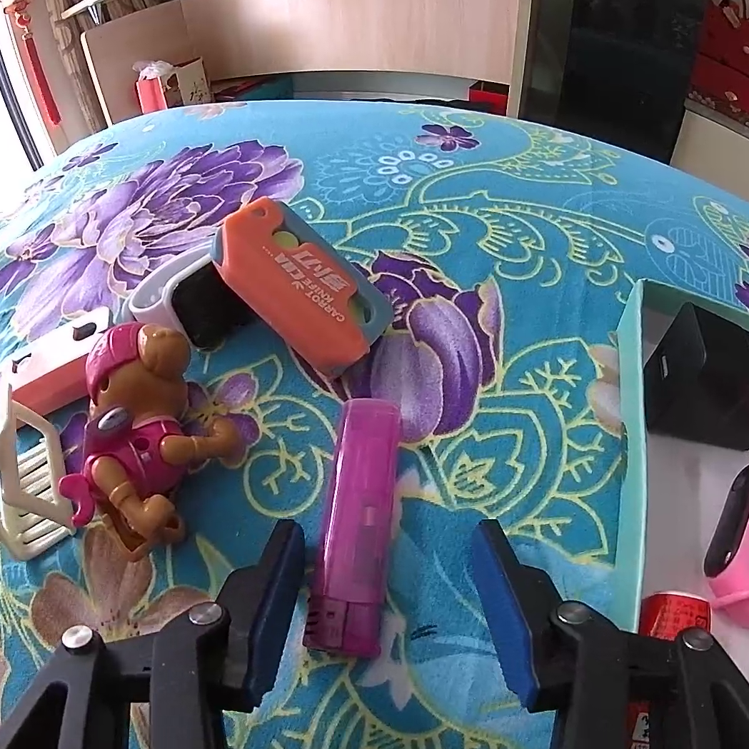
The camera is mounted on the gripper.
The purple lighter measures 2 cm across.
From the lens, the red can is about 9 cm away.
The z-distance from the camera to the purple lighter is 12 cm.
The teal-rimmed white box near [632, 385] and the black cube near [718, 385] are 3 cm apart.
